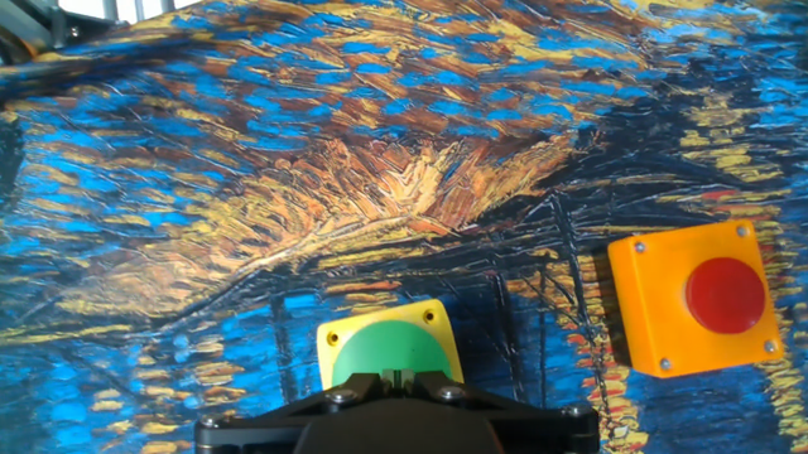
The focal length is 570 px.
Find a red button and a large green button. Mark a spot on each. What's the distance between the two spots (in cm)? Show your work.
Red button: at (698, 300), depth ≈ 29.0 cm
Large green button: at (383, 351), depth ≈ 27.8 cm
Gap in the image plane ≈ 16.1 cm
Depth gap = 29.0 - 27.8 = 1.2 cm
Total distance = sqrt(gap in the image plane^2 + depth gap^2) = sqrt(16.1^2 + 1.2^2) = 16.1 cm
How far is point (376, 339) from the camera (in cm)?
28.3
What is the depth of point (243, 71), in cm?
39.4
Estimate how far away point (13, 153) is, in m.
0.383
